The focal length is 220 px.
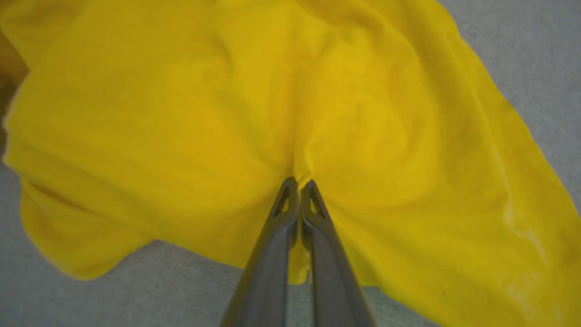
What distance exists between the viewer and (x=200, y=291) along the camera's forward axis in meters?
0.105

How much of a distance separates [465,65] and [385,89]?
47mm

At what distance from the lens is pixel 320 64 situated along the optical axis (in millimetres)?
110

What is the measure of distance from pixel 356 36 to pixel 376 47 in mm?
11

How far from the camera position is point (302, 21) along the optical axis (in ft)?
0.371

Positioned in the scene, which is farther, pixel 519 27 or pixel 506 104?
pixel 519 27

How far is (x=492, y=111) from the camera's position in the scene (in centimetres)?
11.6

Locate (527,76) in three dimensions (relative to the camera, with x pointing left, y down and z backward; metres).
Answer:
(-0.146, -0.052, -0.130)

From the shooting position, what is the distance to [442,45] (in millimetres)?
110

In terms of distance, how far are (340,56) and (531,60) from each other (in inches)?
5.17

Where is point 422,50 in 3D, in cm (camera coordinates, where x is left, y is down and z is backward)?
(-6.9, -5.7, -11.4)

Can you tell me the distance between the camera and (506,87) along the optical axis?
5.04 inches

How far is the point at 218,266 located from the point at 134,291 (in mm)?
43

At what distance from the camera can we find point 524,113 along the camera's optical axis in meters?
0.124

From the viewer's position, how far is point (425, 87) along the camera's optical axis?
113 millimetres

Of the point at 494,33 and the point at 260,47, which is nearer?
the point at 260,47

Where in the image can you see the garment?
(181, 113)
